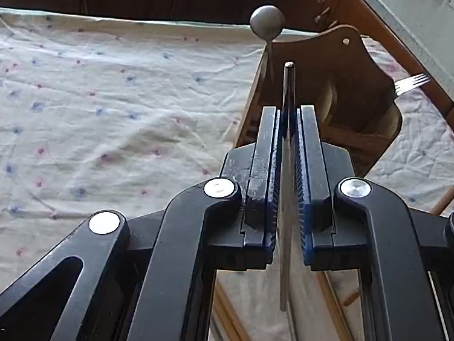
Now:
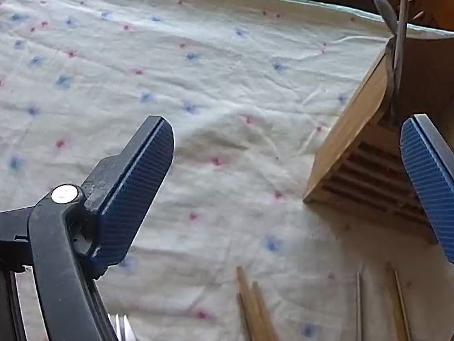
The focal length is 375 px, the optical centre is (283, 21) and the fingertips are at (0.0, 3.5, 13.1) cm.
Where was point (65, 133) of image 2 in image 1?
[44, 143]
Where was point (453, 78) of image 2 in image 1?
[321, 69]
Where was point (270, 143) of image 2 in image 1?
[196, 136]
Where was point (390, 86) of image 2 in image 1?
[265, 82]
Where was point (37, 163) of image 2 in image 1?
[25, 166]
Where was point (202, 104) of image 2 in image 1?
[142, 112]
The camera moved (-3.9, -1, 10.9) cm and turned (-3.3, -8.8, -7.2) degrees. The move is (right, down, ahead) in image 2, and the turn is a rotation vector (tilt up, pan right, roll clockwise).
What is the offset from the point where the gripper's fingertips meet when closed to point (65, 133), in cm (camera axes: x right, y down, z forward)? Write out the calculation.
Match in image 1: (44, 143)
Lens distortion: too large to triangulate
Depth by eye ≈ 25.1 cm
Right of the camera ≈ -17.3 cm
Down from the camera ≈ 8.9 cm
Offset = (right, down, depth) - fingertips = (-17.3, 8.9, 25.1) - (0.0, 3.5, 13.1) = (-17.3, 5.4, 12.0) cm
If I closed now, would that point be between the fingertips? no
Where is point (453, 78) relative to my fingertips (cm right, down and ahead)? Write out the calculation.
Match in image 1: (321, 69)
Lens distortion: too large to triangulate
Depth by eye ≈ 26.1 cm
Right of the camera ≈ 12.9 cm
Down from the camera ≈ 4.3 cm
Offset = (right, down, depth) - fingertips = (12.9, 4.3, 26.1) - (0.0, 3.5, 13.1) = (12.9, 0.8, 13.0) cm
If I closed now, would that point be between the fingertips? no
